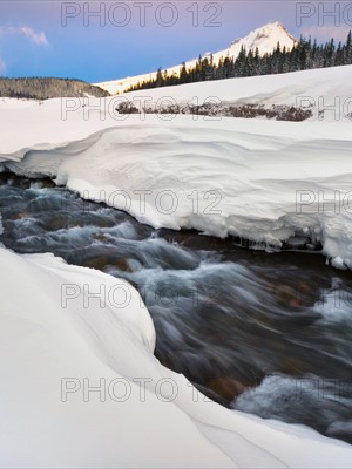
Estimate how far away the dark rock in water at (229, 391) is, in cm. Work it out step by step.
Edge pixels: (213, 378), (236, 398)
Physical span ≈ 29.1 cm
Span in pixels = √((236 - 213)² + (398 - 378)²) = 30 px
Focal length ≈ 330 px
Depth = focal length · physical span / span in pixels = 330 · 29.1 / 30 = 320.1 cm
